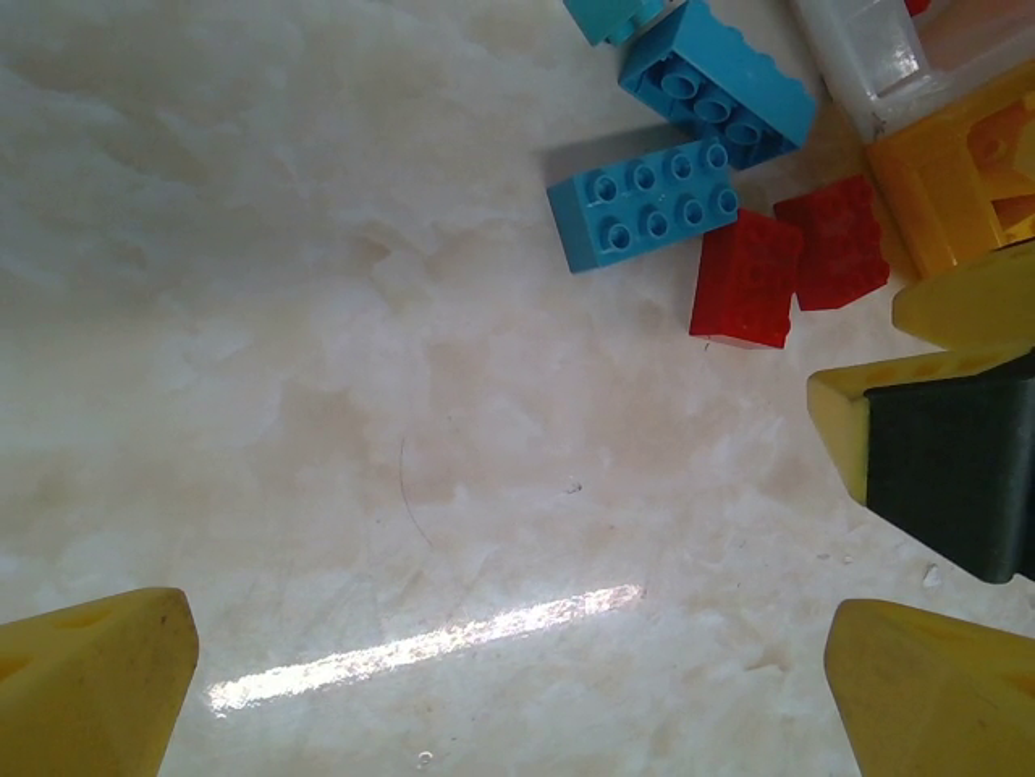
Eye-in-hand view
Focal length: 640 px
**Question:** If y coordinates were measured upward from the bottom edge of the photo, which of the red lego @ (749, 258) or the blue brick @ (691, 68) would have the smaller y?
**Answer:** the red lego

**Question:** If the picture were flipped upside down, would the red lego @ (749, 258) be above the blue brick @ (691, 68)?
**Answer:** yes

